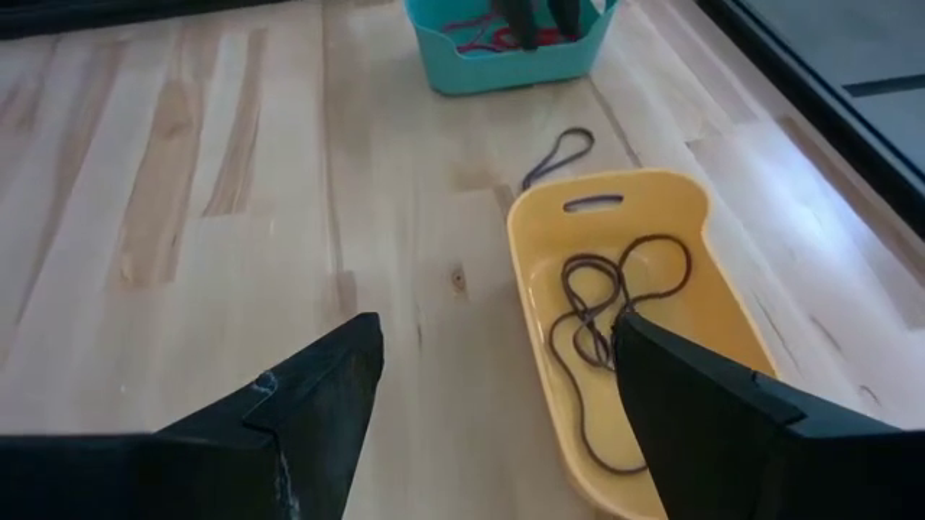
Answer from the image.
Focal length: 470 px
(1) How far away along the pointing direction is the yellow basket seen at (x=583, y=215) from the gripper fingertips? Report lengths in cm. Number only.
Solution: 15.0
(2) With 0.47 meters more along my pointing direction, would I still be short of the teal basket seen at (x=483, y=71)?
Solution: No.
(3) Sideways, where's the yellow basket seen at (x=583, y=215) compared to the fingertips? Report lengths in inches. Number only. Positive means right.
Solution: 2.2
